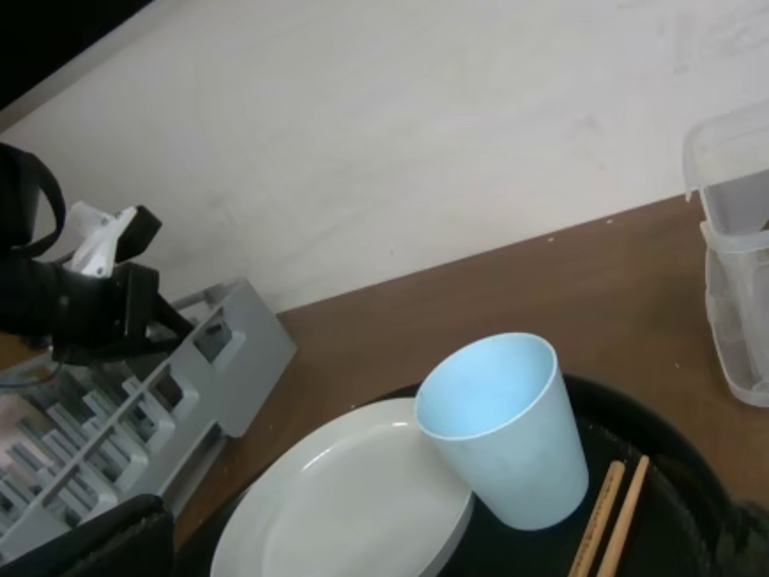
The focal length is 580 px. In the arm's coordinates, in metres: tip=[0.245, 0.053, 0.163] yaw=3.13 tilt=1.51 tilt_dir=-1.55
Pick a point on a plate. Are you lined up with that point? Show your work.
Plate: pixel (347, 524)
Spot straight below the gripper: below the picture
Offset right in the picture ≈ -0.149 m
Offset up in the picture ≈ 0.197 m
Picture right, in the arm's axes = (cos(yaw), sin(yaw)) = (cos(3.13), sin(3.13)) = (-1.000, 0.012)
Picture up, in the arm's axes = (-sin(yaw), cos(yaw)) = (-0.012, -1.000)
Move = offset right · picture right + offset up · picture up = -0.149 · (-1.000, 0.012) + 0.197 · (-0.012, -1.000) = (0.147, -0.199) m
Target = tip + move = (0.245, 0.053) + (0.147, -0.199) = (0.392, -0.146) m
Length of the move = √(0.147² + (-0.199)²) = 0.247 m
Lined up (within 0.02 m)? 0.247 ≥ 0.02, so no
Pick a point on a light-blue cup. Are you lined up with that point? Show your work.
Light-blue cup: pixel (492, 399)
Spot straight below the gripper: below the picture
Offset right in the picture ≈ -0.025 m
Offset up in the picture ≈ 0.198 m
Picture right, in the arm's axes = (cos(yaw), sin(yaw)) = (cos(3.13), sin(3.13)) = (-1.000, 0.012)
Picture up, in the arm's axes = (-sin(yaw), cos(yaw)) = (-0.012, -1.000)
Move = offset right · picture right + offset up · picture up = -0.025 · (-1.000, 0.012) + 0.198 · (-0.012, -1.000) = (0.023, -0.198) m
Target = tip + move = (0.245, 0.053) + (0.023, -0.198) = (0.268, -0.145) m
Length of the move = √(0.023² + (-0.198)²) = 0.199 m
Lined up (within 0.02 m)? 0.199 ≥ 0.02, so no
